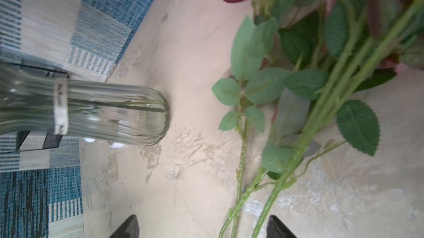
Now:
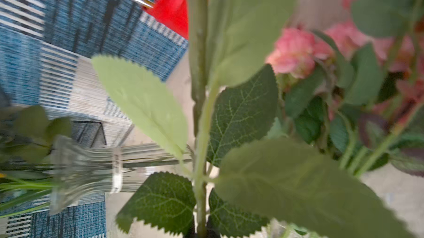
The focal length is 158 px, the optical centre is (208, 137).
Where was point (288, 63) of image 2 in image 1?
out of view
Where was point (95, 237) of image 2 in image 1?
[70, 201]
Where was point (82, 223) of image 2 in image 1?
[54, 187]
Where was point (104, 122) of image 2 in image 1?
[71, 74]
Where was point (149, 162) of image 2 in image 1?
[109, 103]
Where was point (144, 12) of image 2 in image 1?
out of view
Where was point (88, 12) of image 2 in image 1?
out of view
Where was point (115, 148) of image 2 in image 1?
[61, 79]
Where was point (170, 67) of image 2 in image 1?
[147, 5]
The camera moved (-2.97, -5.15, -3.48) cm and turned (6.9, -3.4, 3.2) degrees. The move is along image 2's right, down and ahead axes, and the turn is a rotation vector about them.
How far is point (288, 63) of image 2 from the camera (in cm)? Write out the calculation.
Same point in image 1: out of view, so can't triangulate
Depth by eye ≈ 16.8 cm
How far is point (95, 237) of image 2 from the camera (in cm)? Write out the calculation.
Same point in image 1: (70, 201)
Lens distortion: small, but non-square pixels can throw off triangulation
Depth by eye ≈ 73.5 cm
